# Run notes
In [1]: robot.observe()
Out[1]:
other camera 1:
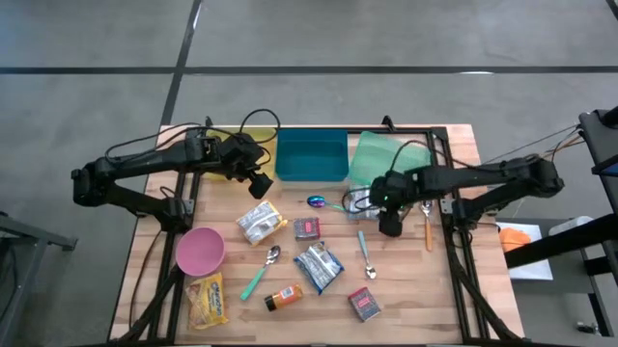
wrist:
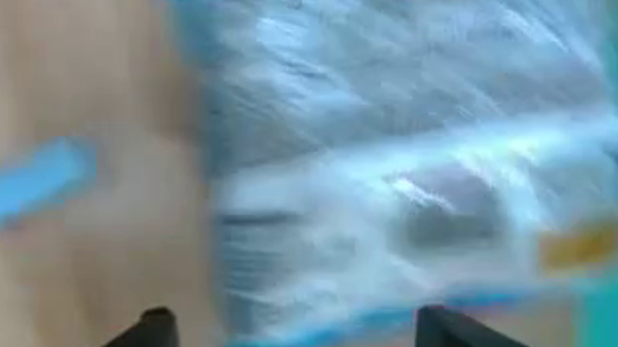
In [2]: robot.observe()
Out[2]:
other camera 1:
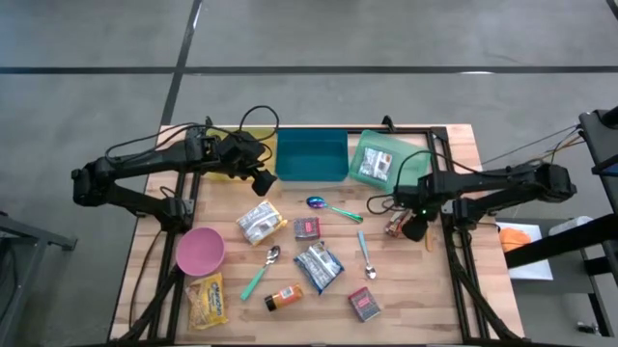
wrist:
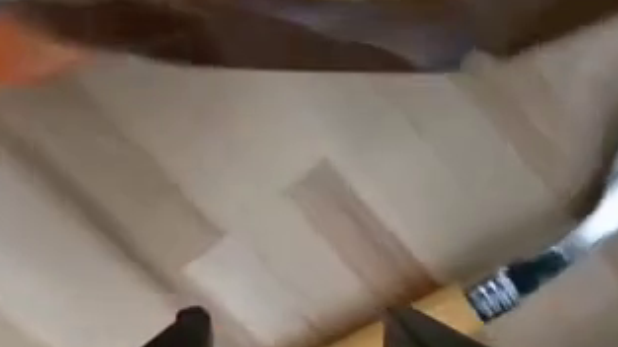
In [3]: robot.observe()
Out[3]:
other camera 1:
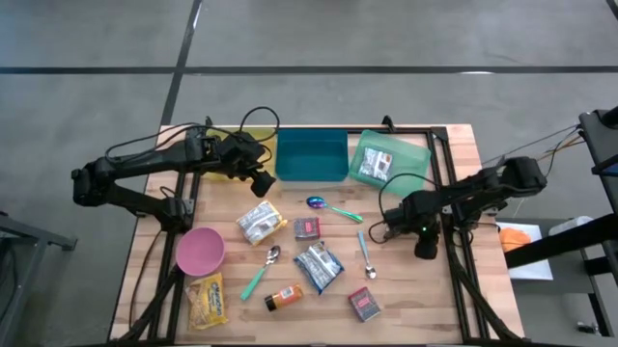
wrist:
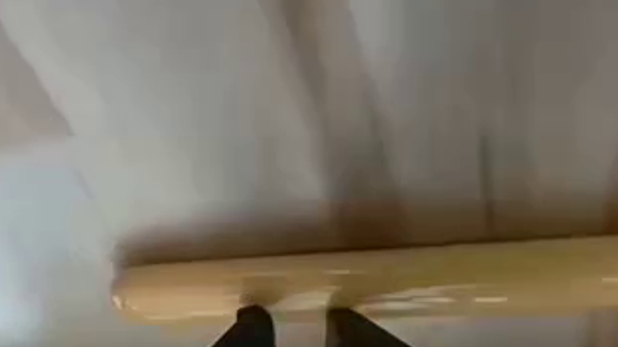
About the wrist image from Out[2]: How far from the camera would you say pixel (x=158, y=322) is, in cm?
about 15.4 cm
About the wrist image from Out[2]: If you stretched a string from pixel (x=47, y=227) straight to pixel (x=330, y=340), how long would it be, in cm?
about 7.2 cm
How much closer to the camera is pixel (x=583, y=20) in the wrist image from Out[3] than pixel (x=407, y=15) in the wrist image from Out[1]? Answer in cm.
10.0 cm
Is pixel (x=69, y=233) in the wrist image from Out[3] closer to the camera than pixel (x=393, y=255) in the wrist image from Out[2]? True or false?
true
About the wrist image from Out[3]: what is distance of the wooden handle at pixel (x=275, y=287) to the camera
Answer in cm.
about 10.2 cm
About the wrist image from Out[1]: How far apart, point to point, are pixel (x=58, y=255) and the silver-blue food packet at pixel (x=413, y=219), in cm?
about 11.3 cm
